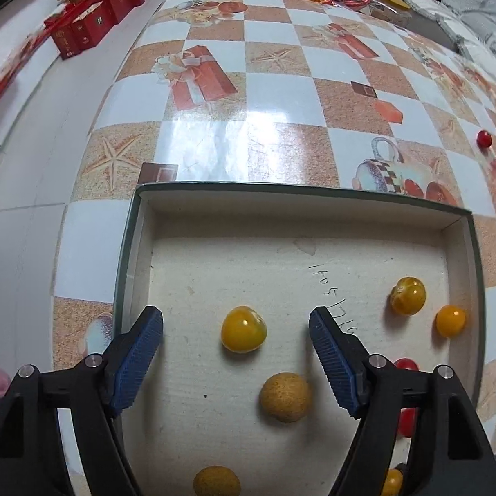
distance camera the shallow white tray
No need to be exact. 13 cm.
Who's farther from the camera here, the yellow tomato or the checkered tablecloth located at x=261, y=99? The checkered tablecloth.
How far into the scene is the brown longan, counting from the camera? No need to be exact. 9 cm.
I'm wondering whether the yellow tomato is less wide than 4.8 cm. Yes.
